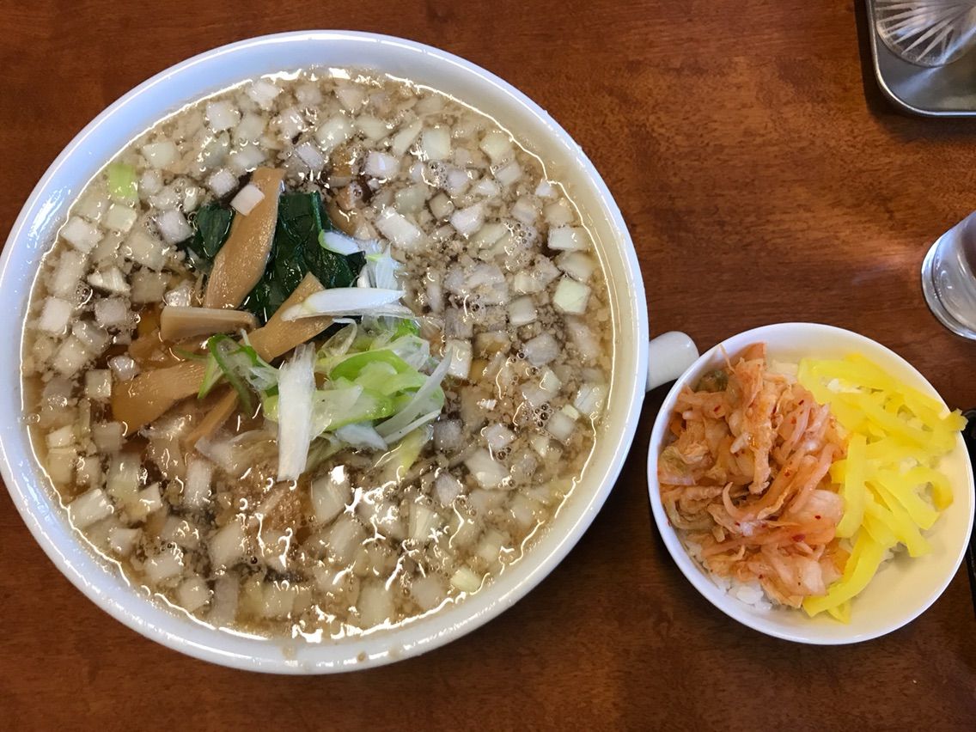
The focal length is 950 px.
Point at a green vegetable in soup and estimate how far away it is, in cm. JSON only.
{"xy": [300, 255], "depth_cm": 31.6}
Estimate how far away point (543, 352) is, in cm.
31.8
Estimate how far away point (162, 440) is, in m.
0.31
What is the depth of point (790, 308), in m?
0.37
